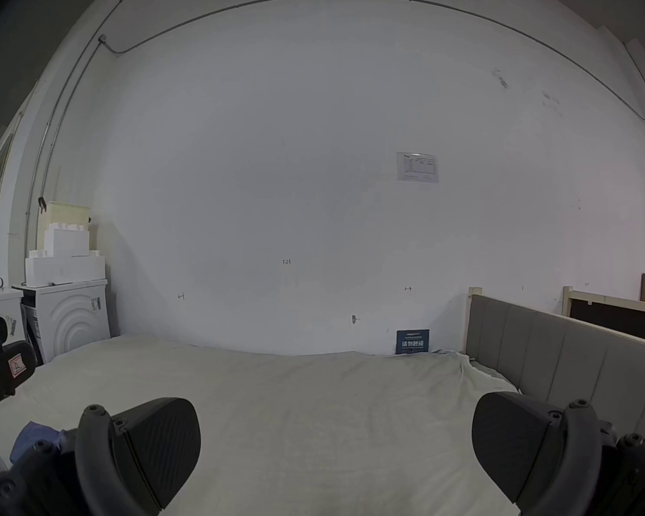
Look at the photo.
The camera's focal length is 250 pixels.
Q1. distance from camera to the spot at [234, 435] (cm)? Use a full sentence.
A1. In camera coordinates, the spot at [234, 435] has a depth of 50.8 cm.

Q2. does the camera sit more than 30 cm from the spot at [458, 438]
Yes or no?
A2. Yes.

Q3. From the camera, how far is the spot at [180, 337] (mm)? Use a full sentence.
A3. Measured from the camera, the spot at [180, 337] is 1264 mm away.

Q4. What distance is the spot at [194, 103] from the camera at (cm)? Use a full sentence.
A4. The distance between the lens and the spot at [194, 103] is 128.7 cm.

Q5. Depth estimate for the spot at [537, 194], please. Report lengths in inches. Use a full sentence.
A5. The distance from the camera to the spot at [537, 194] is 43.9 in.

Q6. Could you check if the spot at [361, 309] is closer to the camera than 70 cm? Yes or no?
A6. No.

